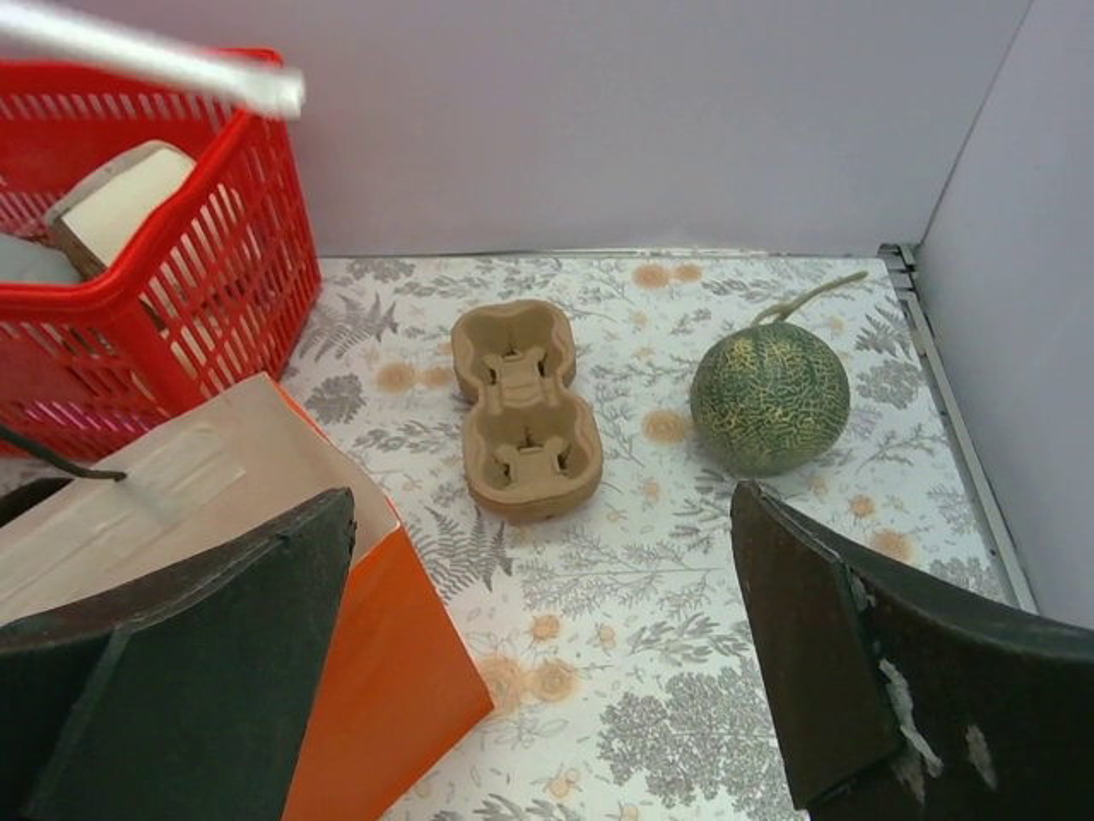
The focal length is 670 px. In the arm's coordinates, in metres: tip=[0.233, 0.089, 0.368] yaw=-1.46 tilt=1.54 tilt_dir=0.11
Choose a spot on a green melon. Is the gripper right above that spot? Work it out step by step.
Green melon: pixel (770, 385)
Going straight down, the gripper lands at: (581, 792)
Gap right in the picture ≈ 0.145 m
Gap up in the picture ≈ 0.241 m
Picture right, in the arm's axes = (cos(yaw), sin(yaw)) = (cos(-1.46), sin(-1.46)) = (0.111, -0.994)
Picture up, in the arm's axes = (-sin(yaw), cos(yaw)) = (0.994, 0.111)
Move = gap right × picture right + gap up × picture up = 0.145 × (0.111, -0.994) + 0.241 × (0.994, 0.111) = (0.256, -0.117) m
Target = tip + move = (0.233, 0.089) + (0.256, -0.117) = (0.489, -0.028) m
Length of the move = √(0.256² + (-0.117)²) = 0.281 m
Lined up (within 0.02 m)? 0.281 ≥ 0.02, so no
